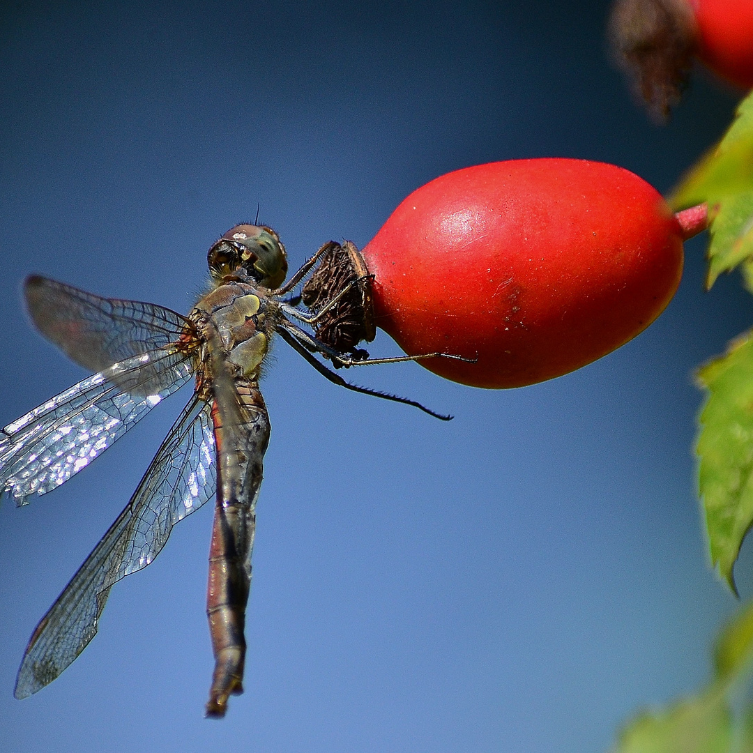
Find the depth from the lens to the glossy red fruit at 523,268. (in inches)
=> 4.2
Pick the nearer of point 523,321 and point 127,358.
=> point 523,321
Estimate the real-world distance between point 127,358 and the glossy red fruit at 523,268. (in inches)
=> 2.4
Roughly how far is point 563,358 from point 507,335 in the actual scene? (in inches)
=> 0.2
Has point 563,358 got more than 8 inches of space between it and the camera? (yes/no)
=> No
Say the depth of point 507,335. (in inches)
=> 4.2
